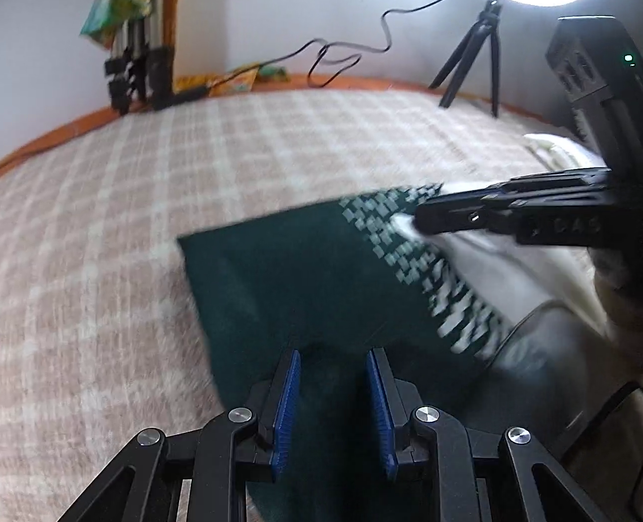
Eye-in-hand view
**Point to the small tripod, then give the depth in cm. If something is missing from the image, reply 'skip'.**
<474, 49>, 32.2 cm

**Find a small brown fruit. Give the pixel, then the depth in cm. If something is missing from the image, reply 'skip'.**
skip

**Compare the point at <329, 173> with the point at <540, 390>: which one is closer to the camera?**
The point at <540, 390>.

